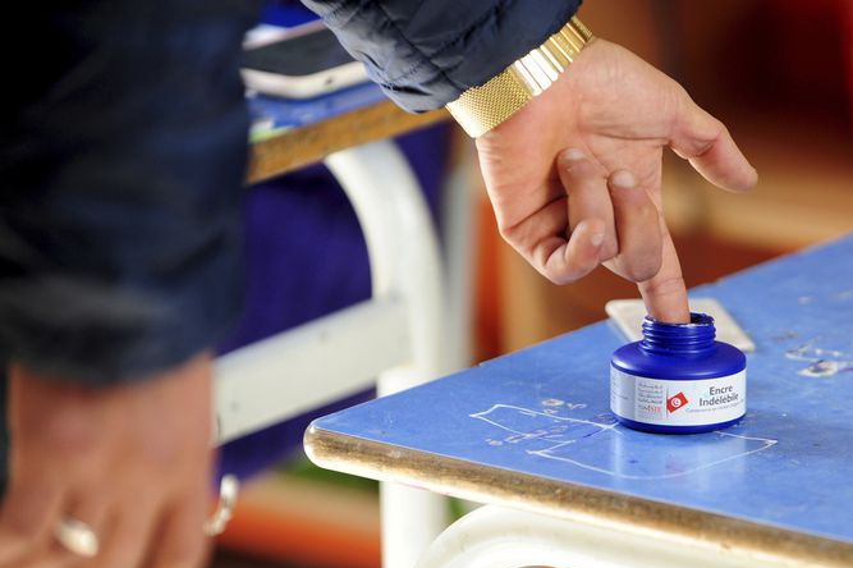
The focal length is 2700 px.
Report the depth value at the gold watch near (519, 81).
The camera is 1.10 m from the gold watch near (519, 81).
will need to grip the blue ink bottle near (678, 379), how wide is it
Roughly 0.05 m.
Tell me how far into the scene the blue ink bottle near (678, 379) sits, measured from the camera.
1.03 m from the camera.
